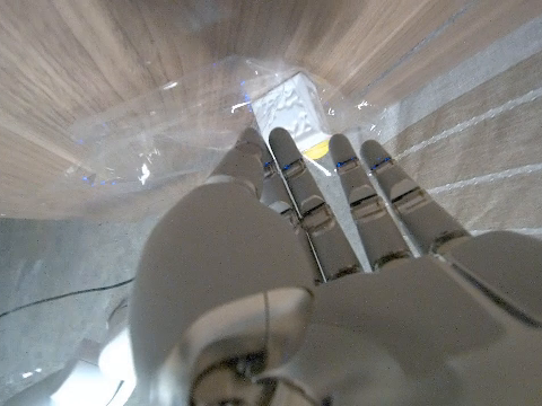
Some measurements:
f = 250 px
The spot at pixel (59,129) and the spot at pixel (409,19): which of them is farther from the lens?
The spot at pixel (409,19)
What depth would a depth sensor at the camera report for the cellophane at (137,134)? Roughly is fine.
202 millimetres
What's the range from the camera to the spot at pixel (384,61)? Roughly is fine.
281 millimetres
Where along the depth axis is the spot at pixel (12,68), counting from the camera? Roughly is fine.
101 millimetres
